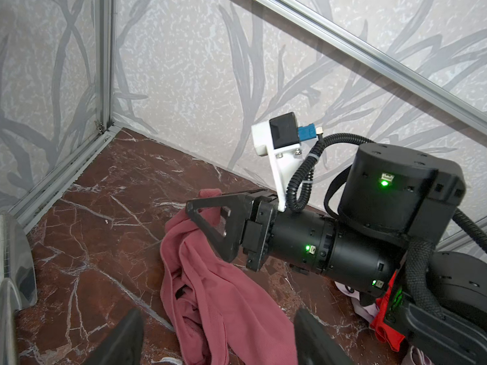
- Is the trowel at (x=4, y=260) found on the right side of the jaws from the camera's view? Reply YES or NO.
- NO
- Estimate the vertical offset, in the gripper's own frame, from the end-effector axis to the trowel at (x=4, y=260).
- down 5.3 inches
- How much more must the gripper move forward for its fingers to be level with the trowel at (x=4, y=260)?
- 7.5 inches
